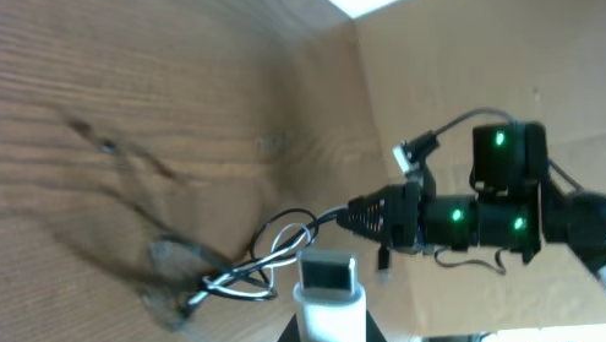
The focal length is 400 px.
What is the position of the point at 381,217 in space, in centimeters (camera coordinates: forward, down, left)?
(41.9, 5.0, -8.4)

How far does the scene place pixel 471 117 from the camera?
885 mm

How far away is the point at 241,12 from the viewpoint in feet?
1.789

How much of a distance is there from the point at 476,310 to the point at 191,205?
80.9 cm

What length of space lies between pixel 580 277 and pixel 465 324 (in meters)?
0.281

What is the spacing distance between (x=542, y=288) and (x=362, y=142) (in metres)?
0.528

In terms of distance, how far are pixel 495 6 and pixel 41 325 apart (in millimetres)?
941

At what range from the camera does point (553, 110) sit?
0.802m

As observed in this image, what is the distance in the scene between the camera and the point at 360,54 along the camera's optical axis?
994mm

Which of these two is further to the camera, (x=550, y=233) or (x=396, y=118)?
(x=396, y=118)

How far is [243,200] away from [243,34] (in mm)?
223

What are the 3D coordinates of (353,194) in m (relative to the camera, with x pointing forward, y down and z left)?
(0.763, 0.045, -0.098)

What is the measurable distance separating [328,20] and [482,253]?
0.632 meters

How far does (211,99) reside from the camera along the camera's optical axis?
44.8cm

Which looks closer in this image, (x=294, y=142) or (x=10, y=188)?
(x=10, y=188)

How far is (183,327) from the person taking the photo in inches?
13.65

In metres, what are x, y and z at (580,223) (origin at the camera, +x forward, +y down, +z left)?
(0.329, 0.046, -0.245)

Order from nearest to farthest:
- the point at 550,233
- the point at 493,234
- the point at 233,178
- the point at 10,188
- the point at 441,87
the point at 10,188 → the point at 550,233 → the point at 493,234 → the point at 233,178 → the point at 441,87

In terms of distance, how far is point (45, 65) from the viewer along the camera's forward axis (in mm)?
296

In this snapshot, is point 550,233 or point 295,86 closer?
point 550,233

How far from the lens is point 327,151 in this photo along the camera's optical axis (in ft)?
2.290

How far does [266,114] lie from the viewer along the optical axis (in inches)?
21.42

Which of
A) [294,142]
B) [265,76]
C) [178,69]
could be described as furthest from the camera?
[294,142]
